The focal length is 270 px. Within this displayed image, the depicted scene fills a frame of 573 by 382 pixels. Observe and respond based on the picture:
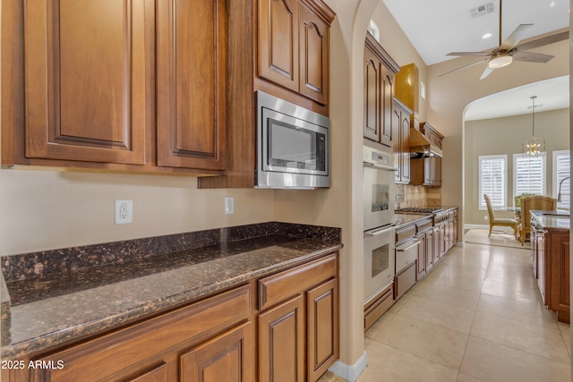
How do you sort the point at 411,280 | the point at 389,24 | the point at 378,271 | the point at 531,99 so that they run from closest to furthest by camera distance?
the point at 378,271 → the point at 411,280 → the point at 389,24 → the point at 531,99

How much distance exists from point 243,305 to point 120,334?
0.50m

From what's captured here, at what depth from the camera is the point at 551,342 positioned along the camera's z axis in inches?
89.0

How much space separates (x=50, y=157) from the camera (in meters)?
0.97

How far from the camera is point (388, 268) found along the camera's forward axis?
2600 mm

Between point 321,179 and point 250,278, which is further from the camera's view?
point 321,179

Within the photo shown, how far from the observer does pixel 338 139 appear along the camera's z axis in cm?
188

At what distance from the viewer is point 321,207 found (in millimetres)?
1941

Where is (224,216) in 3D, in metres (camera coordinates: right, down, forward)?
(-0.43, 0.18, 1.89)

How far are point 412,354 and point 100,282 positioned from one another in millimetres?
2202

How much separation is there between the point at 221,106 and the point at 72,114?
2.30ft

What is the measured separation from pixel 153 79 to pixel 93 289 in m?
0.91

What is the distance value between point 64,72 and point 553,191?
10.0 m

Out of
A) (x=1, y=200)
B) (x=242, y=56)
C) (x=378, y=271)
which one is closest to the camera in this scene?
(x=1, y=200)

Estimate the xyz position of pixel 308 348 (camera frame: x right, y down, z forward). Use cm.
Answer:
(13, 91, 159)

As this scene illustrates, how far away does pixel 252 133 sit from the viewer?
4.71 feet

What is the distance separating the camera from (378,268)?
243 cm

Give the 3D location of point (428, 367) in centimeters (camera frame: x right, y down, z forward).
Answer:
(103, 128, 199)

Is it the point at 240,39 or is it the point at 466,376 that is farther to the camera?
the point at 466,376

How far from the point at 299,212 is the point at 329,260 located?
0.45 meters

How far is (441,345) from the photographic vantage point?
2.24 meters

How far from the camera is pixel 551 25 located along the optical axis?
457 centimetres

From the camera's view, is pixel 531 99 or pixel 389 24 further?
pixel 531 99
